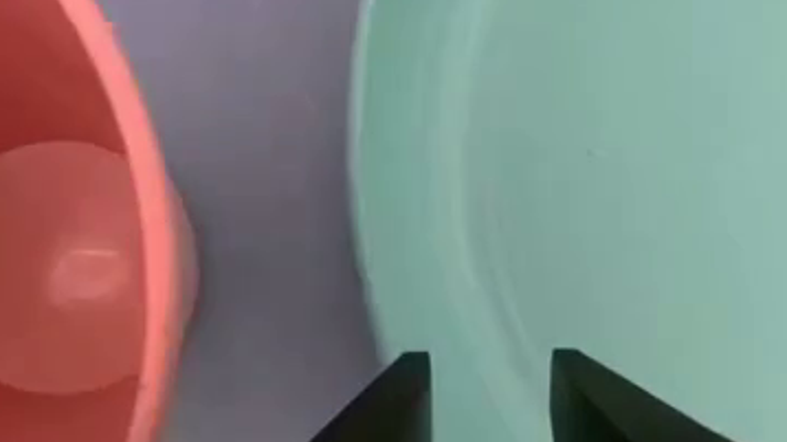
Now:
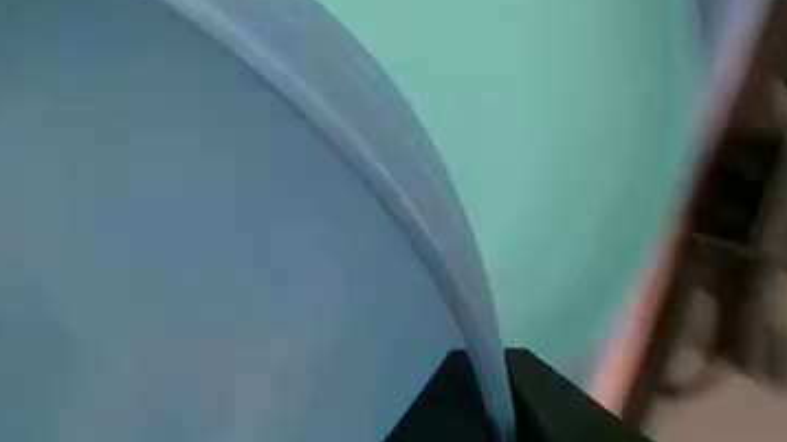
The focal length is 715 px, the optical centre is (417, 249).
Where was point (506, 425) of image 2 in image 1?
on the gripper
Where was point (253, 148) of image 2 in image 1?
out of view
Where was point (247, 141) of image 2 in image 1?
out of view
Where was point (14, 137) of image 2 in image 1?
out of view
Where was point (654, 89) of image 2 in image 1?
out of view
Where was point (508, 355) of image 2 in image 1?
on the gripper
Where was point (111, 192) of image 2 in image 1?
out of view
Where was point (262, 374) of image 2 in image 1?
out of view
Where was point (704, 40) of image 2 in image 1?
out of view
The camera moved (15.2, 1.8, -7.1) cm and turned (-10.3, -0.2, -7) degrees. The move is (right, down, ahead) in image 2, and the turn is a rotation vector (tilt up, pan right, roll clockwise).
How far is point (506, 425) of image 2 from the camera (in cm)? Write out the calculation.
Same point in image 1: it moves with the camera, so can't triangulate
Estimated depth ≈ 8.4 cm
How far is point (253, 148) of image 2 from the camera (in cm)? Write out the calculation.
Same point in image 1: out of view, so can't triangulate
Estimated depth ≈ 12.5 cm
